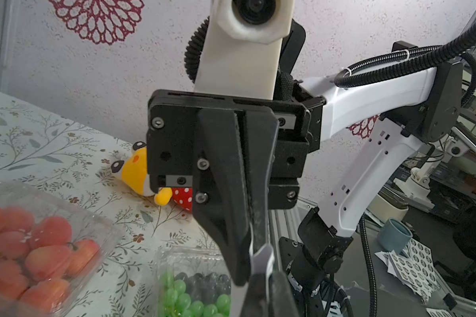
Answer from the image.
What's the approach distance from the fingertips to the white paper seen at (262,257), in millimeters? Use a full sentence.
Looking down the gripper's axis, the fingertips are behind the white paper seen at (262,257) by 8 mm.
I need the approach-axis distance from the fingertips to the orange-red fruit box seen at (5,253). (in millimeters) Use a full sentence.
The fingertips would draw level with the orange-red fruit box seen at (5,253) after a forward move of 139 mm.
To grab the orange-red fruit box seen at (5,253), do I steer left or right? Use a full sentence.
To bring the tool in line with the orange-red fruit box seen at (5,253), nudge it left.
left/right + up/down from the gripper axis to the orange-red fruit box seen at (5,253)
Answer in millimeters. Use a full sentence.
In the gripper frame, pointing the fingers straight at the orange-red fruit box seen at (5,253) calls for a shift of 288 mm to the left and 150 mm down.
